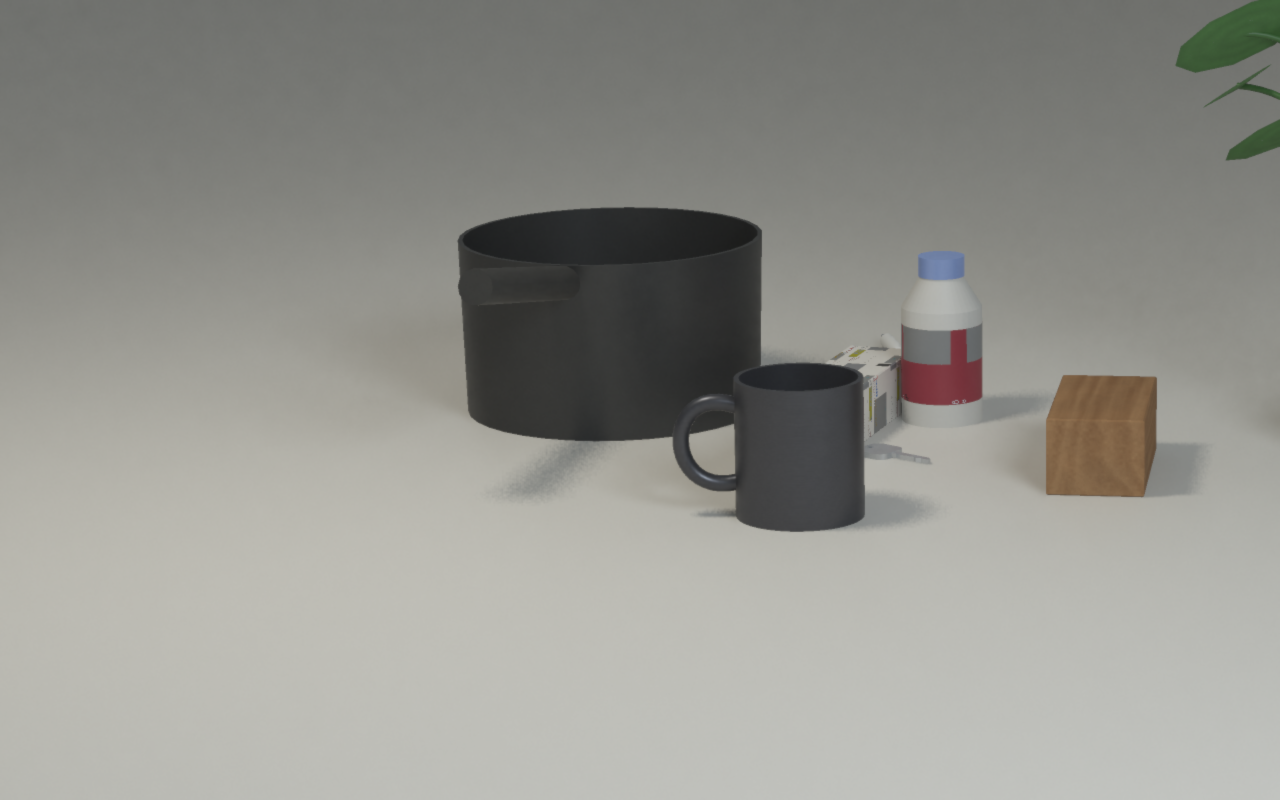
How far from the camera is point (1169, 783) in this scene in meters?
1.872

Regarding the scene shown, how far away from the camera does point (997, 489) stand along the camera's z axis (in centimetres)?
240.6

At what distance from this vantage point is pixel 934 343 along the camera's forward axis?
2.547 metres

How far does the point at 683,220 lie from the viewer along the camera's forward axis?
8.847 feet

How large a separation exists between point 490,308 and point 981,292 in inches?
21.04

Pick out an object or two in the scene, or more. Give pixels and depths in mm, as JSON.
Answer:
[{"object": "block", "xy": [1101, 436], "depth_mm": 2375}, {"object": "key", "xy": [890, 452], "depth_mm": 2485}]

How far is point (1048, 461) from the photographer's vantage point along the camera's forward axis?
93.88 inches

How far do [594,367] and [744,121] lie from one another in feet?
4.078

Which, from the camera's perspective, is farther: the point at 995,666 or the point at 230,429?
the point at 230,429

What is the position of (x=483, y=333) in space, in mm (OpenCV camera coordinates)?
(-101, -43, 2575)

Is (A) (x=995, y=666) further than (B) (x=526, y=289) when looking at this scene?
No

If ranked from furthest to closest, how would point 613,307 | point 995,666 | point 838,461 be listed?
1. point 613,307
2. point 838,461
3. point 995,666

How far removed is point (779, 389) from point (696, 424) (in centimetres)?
19.1

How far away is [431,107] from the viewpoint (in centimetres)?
387.3

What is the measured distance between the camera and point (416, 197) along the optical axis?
340.3 cm

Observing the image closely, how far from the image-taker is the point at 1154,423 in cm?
246.5

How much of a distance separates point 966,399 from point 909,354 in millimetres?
47

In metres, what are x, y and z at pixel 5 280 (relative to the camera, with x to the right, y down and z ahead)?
(-0.493, -0.093, 3.098)
